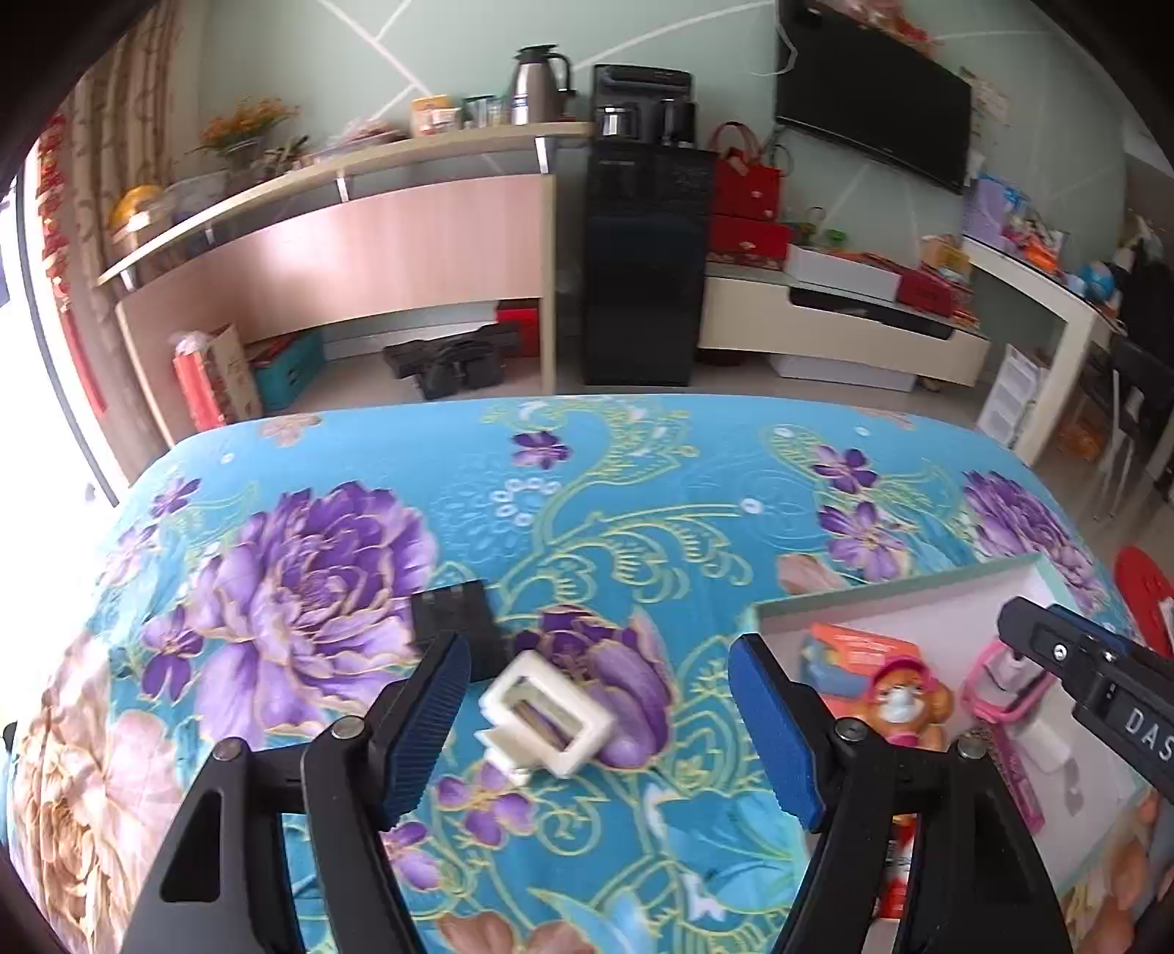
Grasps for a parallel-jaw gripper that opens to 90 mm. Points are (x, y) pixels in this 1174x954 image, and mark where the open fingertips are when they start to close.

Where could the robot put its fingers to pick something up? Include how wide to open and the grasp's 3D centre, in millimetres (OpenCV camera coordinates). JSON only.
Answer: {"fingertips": [[463, 765], [615, 688]], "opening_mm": 80, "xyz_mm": [-24, 94, 186]}

